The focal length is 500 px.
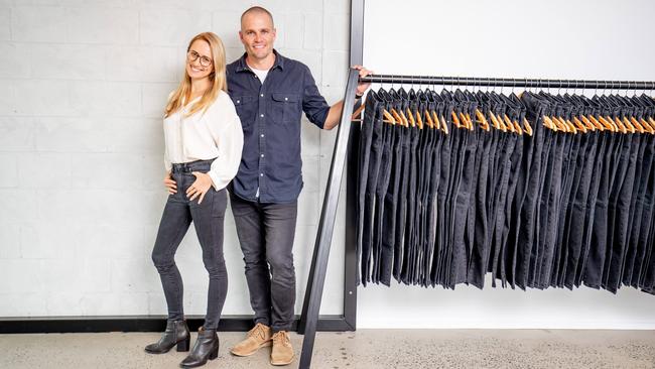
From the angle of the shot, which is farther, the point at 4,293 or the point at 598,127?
the point at 4,293

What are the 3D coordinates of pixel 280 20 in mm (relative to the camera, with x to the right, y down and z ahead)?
(-250, -873, 2672)

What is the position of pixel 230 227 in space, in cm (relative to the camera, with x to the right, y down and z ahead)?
(-54, 24, 278)

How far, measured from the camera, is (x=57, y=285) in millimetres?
2770

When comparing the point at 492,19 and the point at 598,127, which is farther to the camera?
the point at 492,19

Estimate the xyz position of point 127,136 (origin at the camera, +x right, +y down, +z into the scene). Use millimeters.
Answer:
(-1079, -258, 2701)

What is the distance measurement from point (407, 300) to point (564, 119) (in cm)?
132

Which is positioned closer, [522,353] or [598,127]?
[598,127]

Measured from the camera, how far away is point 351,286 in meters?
2.80

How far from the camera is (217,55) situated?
2258mm

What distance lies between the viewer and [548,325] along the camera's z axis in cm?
295

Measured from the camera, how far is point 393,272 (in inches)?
94.2

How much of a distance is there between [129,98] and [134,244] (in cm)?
80

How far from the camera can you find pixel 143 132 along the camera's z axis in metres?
2.70

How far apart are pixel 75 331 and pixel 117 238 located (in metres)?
0.56

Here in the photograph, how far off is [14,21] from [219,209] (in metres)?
1.51

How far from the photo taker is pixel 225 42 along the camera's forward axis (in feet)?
8.69

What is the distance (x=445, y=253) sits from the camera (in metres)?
2.35

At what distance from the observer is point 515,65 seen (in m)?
2.78

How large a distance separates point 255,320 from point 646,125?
207 cm

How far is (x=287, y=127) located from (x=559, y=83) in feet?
4.16
